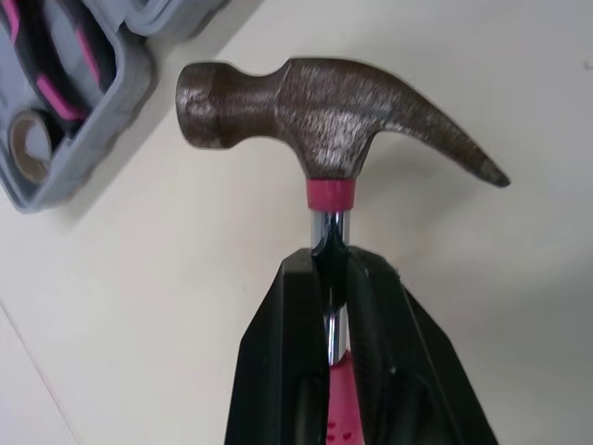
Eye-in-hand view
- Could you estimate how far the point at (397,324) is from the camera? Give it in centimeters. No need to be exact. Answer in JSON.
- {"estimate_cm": 7}
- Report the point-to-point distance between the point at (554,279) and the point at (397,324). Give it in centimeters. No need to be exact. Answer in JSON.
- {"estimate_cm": 8}
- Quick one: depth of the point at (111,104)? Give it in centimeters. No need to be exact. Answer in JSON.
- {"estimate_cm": 16}
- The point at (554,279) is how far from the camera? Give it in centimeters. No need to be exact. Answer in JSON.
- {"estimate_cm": 11}
